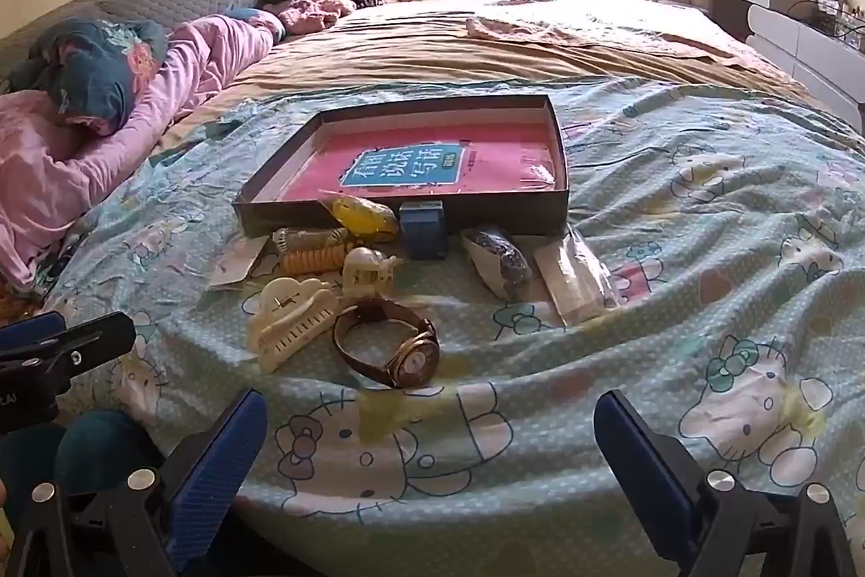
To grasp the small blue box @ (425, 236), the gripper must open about 3.4 cm.
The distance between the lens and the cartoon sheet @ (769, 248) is 25.0 cm.
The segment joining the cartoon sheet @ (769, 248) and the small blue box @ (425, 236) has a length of 29.2 cm.
